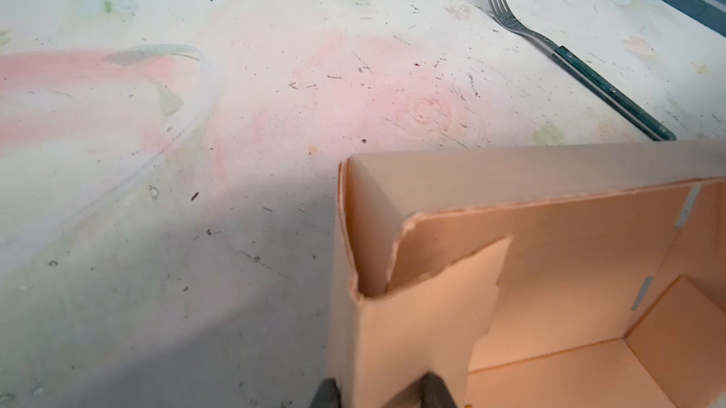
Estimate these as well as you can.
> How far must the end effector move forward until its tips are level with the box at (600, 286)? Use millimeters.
65mm
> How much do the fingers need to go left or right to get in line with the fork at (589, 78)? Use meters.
right: 0.186m
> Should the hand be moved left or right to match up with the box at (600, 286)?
right
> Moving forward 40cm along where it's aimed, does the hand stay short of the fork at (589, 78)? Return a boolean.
false
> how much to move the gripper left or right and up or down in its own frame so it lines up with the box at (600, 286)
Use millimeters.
right: 96mm, down: 29mm
